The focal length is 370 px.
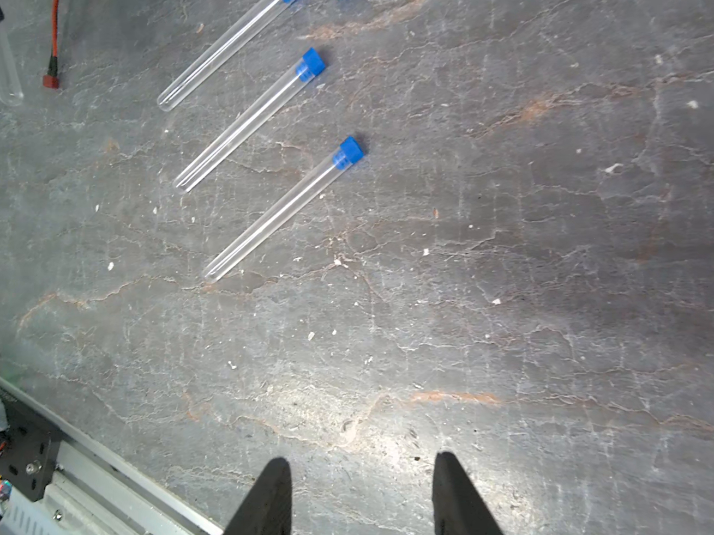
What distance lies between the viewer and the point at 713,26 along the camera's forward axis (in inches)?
7.90

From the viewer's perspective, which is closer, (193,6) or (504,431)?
(504,431)

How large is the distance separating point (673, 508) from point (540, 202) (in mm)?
168

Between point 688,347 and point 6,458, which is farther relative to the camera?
point 6,458

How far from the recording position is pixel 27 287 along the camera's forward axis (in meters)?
0.402

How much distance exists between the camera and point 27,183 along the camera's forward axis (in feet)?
1.366

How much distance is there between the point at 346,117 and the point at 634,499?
0.283 metres

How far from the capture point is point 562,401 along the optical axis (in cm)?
21.0

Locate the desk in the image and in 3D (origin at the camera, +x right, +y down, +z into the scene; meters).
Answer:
(579, 301), at (0.129, 0.018, 0.212)

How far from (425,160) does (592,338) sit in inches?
5.68

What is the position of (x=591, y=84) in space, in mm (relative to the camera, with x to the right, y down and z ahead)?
(139, -100, 219)

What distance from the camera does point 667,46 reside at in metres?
0.207

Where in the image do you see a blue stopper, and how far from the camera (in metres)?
(312, 64), 0.278 metres

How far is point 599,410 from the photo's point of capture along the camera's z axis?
8.00 inches

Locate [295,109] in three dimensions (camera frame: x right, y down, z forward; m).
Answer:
(-0.048, -0.116, 0.293)

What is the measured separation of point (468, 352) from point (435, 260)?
0.194 ft

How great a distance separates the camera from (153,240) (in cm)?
33.6

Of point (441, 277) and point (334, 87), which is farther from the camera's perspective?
point (334, 87)

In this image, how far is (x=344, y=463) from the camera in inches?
9.98
